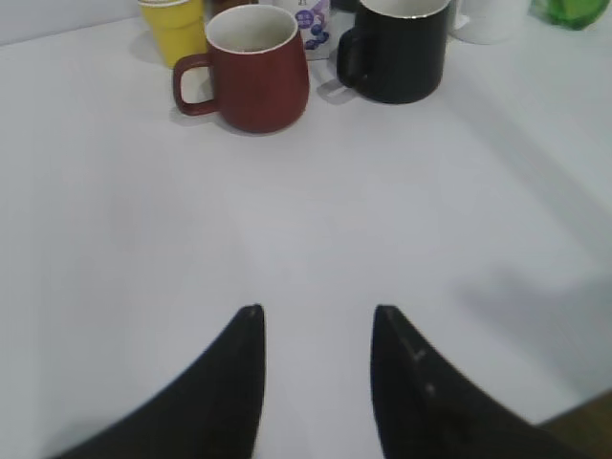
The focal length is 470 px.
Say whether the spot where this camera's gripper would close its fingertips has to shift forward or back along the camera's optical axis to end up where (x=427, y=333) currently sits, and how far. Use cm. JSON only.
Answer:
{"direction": "forward", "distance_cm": 18.4}

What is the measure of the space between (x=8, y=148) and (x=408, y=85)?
0.37 m

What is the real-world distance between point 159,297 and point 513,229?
262 millimetres

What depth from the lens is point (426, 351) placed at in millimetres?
93

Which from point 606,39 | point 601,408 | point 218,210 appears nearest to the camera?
point 601,408

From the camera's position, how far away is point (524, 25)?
52.7 centimetres

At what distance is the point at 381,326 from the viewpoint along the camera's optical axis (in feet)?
0.34

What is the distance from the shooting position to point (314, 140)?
0.42 meters

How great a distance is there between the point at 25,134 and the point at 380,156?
0.33 meters

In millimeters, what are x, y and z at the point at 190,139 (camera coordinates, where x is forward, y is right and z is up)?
(434, -106, 69)

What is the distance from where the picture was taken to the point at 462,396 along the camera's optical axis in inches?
3.05

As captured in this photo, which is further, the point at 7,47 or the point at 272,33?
the point at 7,47

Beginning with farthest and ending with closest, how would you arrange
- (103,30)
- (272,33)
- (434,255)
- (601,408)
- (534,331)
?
(103,30) → (272,33) → (434,255) → (534,331) → (601,408)

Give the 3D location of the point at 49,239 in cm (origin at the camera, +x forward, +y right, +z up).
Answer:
(36.6, -19.8, -2.0)

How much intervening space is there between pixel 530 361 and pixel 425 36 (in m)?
0.27

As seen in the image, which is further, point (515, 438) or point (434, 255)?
point (434, 255)

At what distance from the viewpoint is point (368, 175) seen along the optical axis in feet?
1.29

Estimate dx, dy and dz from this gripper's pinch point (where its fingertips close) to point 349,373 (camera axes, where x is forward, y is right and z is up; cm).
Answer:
(17.0, 2.4, -6.3)

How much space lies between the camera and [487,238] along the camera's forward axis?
0.35 m

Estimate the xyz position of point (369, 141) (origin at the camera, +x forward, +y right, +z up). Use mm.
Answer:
(421, 57, 65)

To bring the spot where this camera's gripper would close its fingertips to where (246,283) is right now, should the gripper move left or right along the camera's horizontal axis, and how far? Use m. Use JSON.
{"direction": "left", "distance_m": 0.045}

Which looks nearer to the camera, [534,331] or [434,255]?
[534,331]

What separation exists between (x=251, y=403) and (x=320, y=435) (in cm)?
19.1

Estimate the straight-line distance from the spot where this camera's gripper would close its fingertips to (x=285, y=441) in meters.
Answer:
0.17

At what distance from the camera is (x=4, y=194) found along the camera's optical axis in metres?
0.40

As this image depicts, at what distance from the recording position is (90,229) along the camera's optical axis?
0.37m
